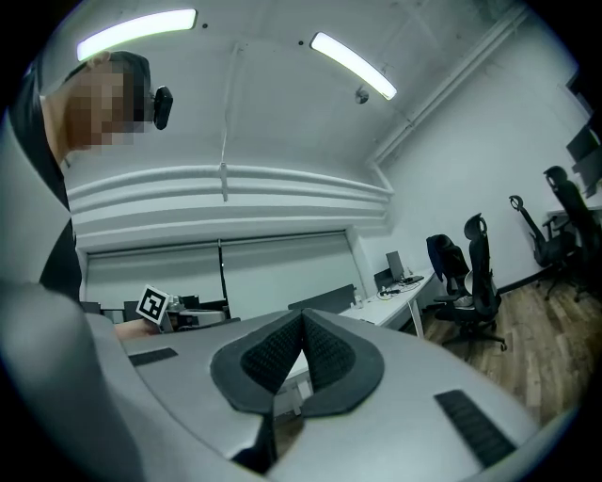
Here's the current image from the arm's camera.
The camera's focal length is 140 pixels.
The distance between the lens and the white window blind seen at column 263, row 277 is 1.47 m.
